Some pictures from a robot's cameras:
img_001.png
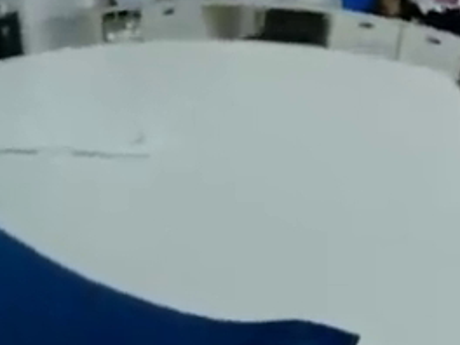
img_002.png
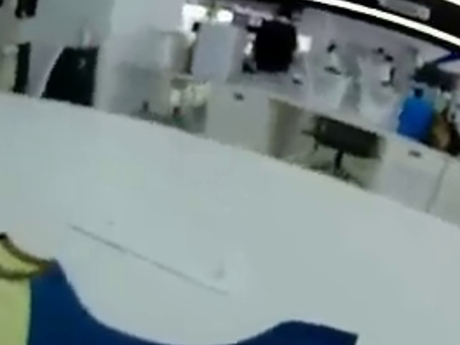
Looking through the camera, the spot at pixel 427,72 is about 5045 mm away.
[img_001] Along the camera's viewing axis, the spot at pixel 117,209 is 308 mm out.
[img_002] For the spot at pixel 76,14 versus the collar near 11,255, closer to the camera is the collar near 11,255.
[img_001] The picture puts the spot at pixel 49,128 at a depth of 487 mm.
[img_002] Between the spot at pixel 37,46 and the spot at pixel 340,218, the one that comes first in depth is the spot at pixel 340,218.
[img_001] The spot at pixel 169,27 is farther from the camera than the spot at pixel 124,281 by 2021 mm.
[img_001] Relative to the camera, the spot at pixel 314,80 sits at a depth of 620 mm.
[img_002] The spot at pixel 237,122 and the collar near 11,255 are 2133 mm apart.
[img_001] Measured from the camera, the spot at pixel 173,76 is 652 mm away.
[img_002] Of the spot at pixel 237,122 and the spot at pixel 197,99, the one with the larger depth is the spot at pixel 197,99.
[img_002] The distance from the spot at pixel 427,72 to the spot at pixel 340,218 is 5397 mm.
